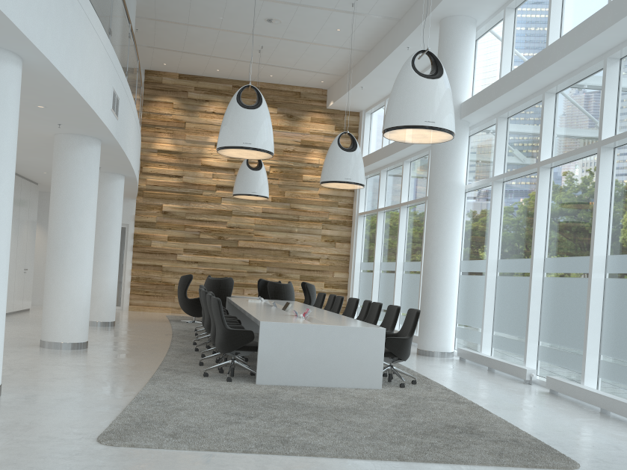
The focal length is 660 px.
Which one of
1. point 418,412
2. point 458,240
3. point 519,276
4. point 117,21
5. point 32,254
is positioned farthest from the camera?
point 32,254

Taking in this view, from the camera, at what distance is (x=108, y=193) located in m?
13.3

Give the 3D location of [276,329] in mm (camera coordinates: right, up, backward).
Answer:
(-422, -1085, -7575)

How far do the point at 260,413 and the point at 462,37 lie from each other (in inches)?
341

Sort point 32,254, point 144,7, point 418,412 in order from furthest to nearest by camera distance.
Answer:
point 32,254 > point 144,7 > point 418,412

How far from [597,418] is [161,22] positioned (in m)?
12.3

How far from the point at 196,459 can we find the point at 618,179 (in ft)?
20.3

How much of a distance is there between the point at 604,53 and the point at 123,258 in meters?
13.7

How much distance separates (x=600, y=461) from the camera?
512cm

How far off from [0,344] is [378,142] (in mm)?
13859

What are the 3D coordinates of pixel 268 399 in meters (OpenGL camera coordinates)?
(-0.46, -1.67, -6.64)

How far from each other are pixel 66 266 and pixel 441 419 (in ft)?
19.3

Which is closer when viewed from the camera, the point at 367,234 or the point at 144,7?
the point at 144,7

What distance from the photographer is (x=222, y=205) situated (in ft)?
61.6

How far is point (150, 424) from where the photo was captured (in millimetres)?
5259

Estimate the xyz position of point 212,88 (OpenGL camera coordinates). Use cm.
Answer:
(-284, 410, -1892)

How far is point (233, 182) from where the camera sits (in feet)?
61.8

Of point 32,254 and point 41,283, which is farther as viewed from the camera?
point 41,283

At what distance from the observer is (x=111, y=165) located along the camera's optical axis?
12388mm

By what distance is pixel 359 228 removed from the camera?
62.5ft

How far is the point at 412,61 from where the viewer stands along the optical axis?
8.09 meters

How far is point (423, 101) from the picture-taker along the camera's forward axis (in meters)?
7.83

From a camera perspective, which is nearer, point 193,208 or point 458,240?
point 458,240
